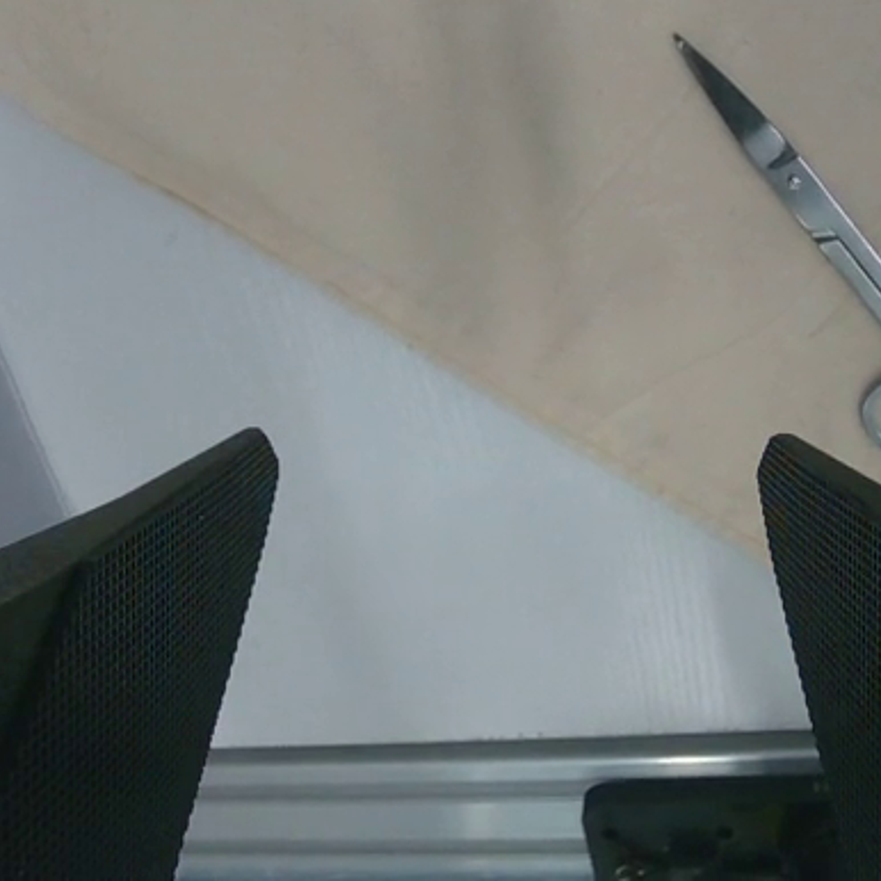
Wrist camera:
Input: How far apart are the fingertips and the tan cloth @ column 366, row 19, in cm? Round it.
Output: 14
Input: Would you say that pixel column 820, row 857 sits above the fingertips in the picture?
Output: no
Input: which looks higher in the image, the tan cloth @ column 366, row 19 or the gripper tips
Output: the tan cloth @ column 366, row 19
